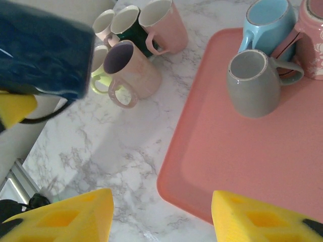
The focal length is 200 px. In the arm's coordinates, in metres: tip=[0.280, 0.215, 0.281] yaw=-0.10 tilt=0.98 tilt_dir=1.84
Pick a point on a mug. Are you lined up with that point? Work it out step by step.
Mug: at (45, 50)
Going straight down, the gripper lands at: (245, 213)
Gap right in the picture ≈ -0.107 m
Gap up in the picture ≈ 0.126 m
Picture right, in the arm's axes = (cos(yaw), sin(yaw)) = (cos(-0.10), sin(-0.10)) = (0.995, -0.100)
Picture up, in the arm's axes = (-sin(yaw), cos(yaw)) = (0.100, 0.995)
Move = gap right × picture right + gap up × picture up = -0.107 × (0.995, -0.100) + 0.126 × (0.100, 0.995) = (-0.094, 0.136) m
New position = tip + move = (0.280, 0.215) + (-0.094, 0.136) = (0.186, 0.351) m
Distance to move = √((-0.094)² + 0.136²) = 0.165 m
Lined up (within 0.02 m)? 0.165 ≥ 0.02, so no
